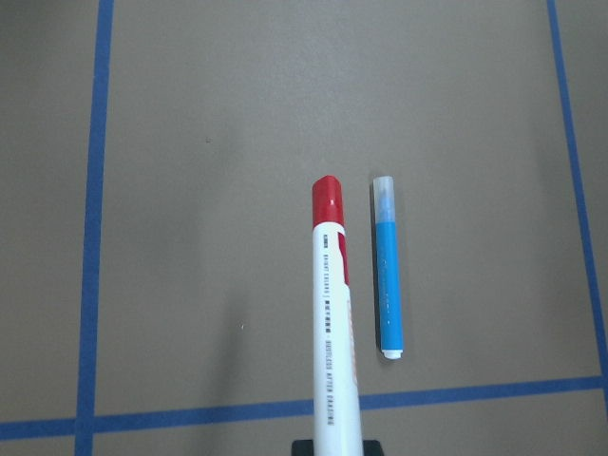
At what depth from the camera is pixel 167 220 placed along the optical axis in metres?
0.30

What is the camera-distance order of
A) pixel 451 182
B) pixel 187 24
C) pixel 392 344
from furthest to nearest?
pixel 451 182 > pixel 187 24 > pixel 392 344

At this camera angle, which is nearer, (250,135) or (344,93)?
(250,135)

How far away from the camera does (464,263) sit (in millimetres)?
351

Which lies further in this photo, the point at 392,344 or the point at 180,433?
the point at 392,344

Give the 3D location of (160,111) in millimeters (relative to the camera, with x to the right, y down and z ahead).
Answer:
(-103, -85, 317)

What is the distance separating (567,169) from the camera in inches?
15.54

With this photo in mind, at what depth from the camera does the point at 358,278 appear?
0.33 metres

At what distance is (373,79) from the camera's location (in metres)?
0.36

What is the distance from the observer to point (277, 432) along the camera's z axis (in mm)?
292

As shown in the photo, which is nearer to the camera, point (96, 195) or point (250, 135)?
point (96, 195)

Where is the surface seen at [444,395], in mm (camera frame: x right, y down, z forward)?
(103, 122, 325)

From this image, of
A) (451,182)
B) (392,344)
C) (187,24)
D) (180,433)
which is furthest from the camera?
(451,182)

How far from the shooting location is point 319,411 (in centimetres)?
13.5

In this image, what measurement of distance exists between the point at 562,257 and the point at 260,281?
0.26 metres

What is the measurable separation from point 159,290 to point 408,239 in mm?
188

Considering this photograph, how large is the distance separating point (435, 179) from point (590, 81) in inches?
8.17

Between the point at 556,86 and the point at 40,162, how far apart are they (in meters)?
0.44

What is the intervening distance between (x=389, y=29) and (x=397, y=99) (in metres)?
0.07

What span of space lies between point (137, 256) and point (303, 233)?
116mm

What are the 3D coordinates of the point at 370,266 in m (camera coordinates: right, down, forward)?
(0.050, 0.028, 0.332)

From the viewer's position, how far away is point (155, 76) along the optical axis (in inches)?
12.64

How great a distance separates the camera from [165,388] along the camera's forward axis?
28.1 cm
